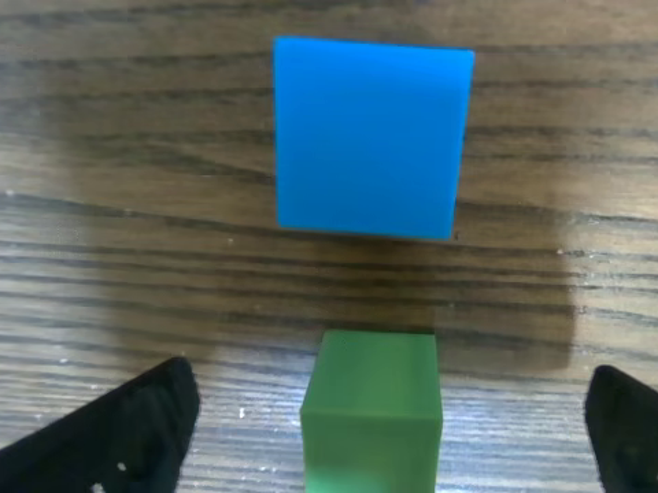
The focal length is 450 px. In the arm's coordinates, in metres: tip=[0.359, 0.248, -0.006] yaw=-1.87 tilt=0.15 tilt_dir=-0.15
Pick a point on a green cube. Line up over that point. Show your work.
Green cube: pixel (370, 411)
Going straight down, the gripper lands at: (390, 388)
Error right in the picture ~ -0.003 m
Error up in the picture ~ 0.006 m (as if seen from straight overhead; perspective puts the point's pixel below the landing spot)
Picture right, in the arm's axes = (cos(yaw), sin(yaw)) = (cos(-1.87), sin(-1.87)) = (-0.295, -0.956)
Picture up, in the arm's axes = (-sin(yaw), cos(yaw)) = (0.956, -0.295)
Move = error right * picture right + error up * picture up = -0.003 * (-0.295, -0.956) + 0.006 * (0.956, -0.295) = (0.007, 0.001) m
New position = tip + move = (0.359, 0.248) + (0.007, 0.001) = (0.366, 0.249) m
Length of the move = sqrt(0.007**2 + 0.001**2) = 0.007 m
Lined up already (within 0.02 m)? 0.007 < 0.02, so yes
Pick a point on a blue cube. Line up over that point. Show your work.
Blue cube: pixel (370, 97)
Going straight down, the gripper lands at: (390, 388)
Error right in the picture ~ -0.003 m
Error up in the picture ~ 0.061 m
Picture right, in the arm's axes = (cos(yaw), sin(yaw)) = (cos(-1.87), sin(-1.87)) = (-0.295, -0.956)
Picture up, in the arm's axes = (-sin(yaw), cos(yaw)) = (0.956, -0.295)
Move = error right * picture right + error up * picture up = -0.003 * (-0.295, -0.956) + 0.061 * (0.956, -0.295) = (0.059, -0.015) m
New position = tip + move = (0.359, 0.248) + (0.059, -0.015) = (0.418, 0.233) m
Length of the move = sqrt(0.059**2 + (-0.015)**2) = 0.061 m
Lined up already (within 0.02 m)? 0.061 >= 0.02, so no
